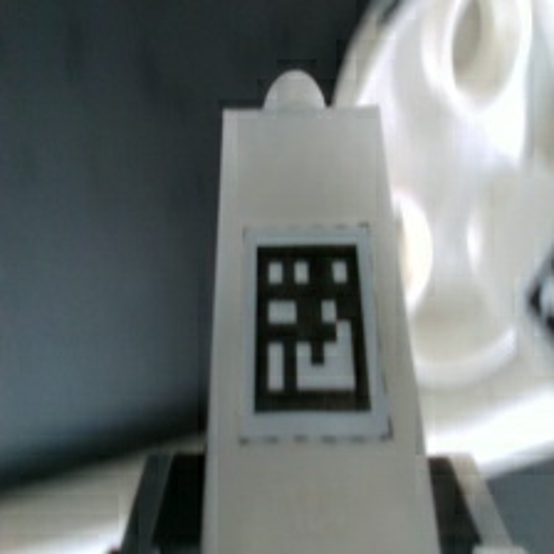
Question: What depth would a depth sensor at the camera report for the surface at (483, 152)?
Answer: Around 6.8 inches.

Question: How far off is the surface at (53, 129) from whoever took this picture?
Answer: It's 6.7 inches away.

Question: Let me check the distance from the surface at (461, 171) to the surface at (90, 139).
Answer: Approximately 6.4 inches.

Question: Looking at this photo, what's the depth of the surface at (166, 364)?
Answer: Looks like 7.8 inches.

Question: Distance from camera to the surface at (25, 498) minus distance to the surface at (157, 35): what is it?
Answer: The gap is 1.9 inches.

